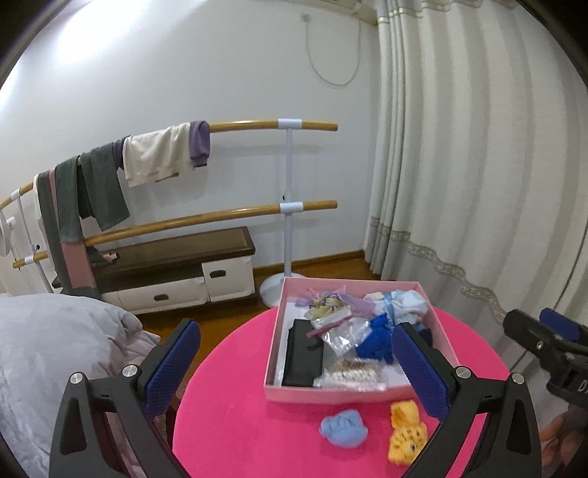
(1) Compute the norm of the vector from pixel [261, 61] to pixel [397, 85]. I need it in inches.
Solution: 34.7in.
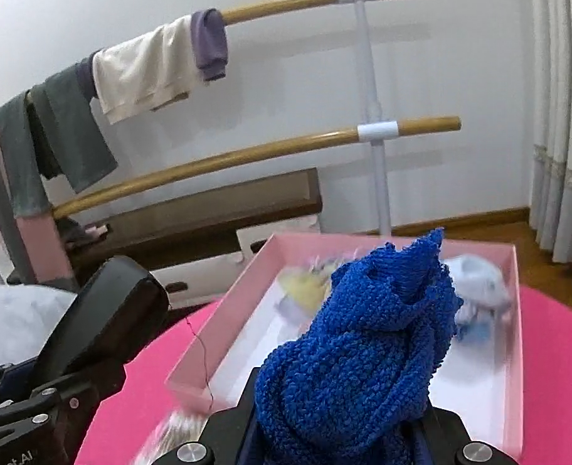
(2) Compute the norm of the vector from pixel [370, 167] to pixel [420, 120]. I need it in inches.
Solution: 17.5in.
